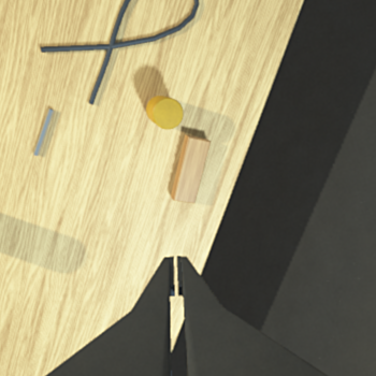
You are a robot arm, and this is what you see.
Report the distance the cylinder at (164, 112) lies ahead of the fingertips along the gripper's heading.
10.4in
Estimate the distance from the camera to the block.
16.8in
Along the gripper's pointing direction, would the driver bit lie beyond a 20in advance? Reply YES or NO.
NO
